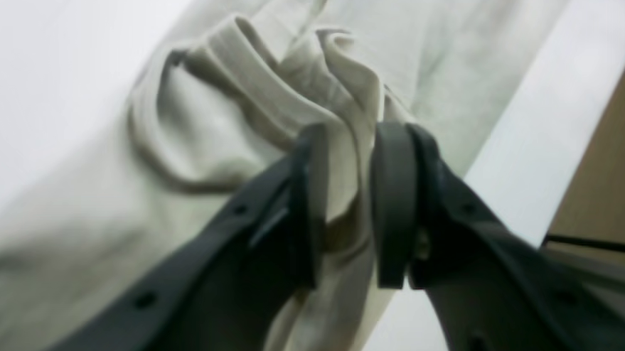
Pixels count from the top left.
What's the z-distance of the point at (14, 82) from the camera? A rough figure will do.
191mm
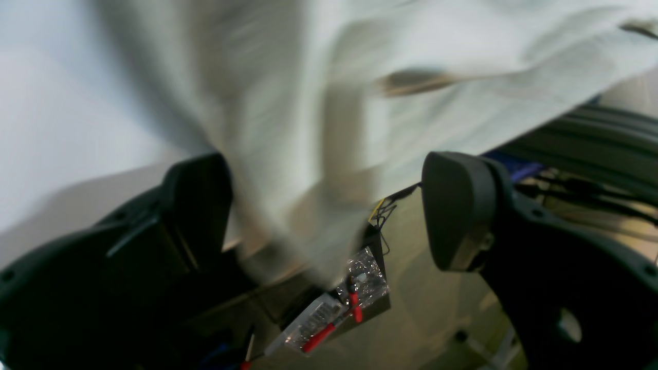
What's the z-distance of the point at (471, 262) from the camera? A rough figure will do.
76mm
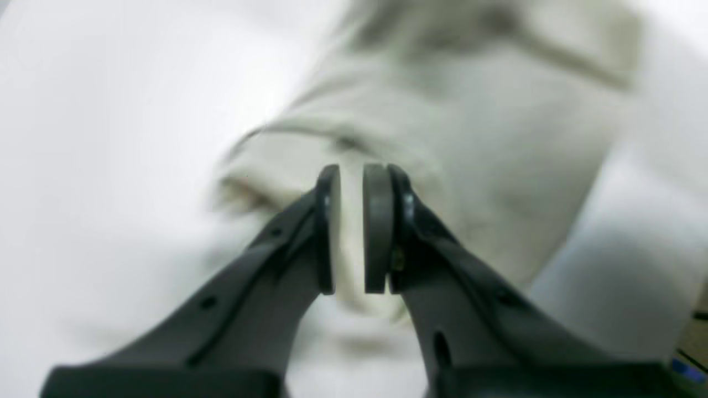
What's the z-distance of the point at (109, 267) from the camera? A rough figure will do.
232mm
